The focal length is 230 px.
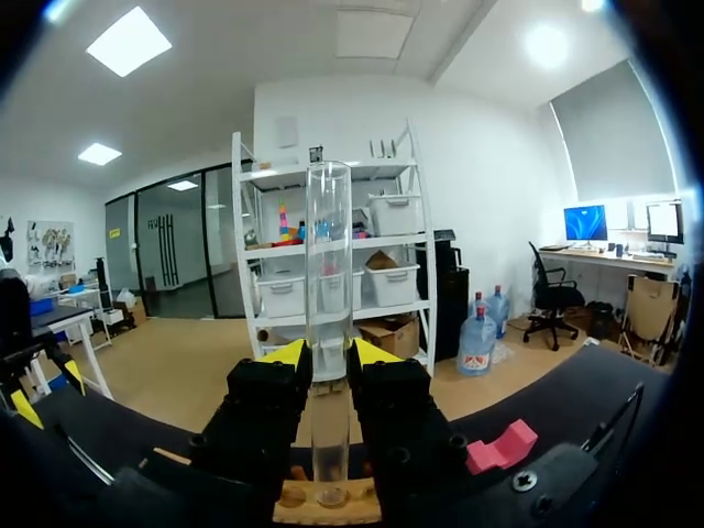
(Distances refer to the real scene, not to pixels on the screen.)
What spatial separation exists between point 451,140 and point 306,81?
56.10 inches

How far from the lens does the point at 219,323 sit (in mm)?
2852

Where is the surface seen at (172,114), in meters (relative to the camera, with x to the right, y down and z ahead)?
(-1.982, -1.704, 1.870)

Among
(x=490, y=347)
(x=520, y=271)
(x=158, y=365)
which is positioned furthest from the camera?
(x=520, y=271)

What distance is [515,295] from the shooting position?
188.8 cm

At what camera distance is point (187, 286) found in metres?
3.053

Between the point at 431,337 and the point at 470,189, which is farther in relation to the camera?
the point at 470,189

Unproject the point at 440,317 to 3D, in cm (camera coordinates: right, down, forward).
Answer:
(74.5, 43.9, 152.3)

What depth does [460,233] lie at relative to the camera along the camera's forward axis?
1.836m

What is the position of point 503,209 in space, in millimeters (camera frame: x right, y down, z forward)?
(1607, -455, 1803)

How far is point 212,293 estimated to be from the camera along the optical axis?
3.064 m

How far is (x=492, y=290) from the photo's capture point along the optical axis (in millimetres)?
1885

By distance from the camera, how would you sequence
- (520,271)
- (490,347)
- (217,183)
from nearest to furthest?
(490,347)
(520,271)
(217,183)

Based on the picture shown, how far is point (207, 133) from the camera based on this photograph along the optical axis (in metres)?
2.520

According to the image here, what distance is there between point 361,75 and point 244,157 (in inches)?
72.33

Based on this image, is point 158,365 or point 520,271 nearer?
point 158,365

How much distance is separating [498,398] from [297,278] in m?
1.445

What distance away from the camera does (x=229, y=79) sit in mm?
1577

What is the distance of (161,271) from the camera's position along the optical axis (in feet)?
9.848

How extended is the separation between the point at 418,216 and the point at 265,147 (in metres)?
1.350

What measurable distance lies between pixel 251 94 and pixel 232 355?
2676 mm

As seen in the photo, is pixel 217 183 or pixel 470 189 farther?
pixel 217 183

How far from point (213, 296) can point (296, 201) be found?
7.357 feet
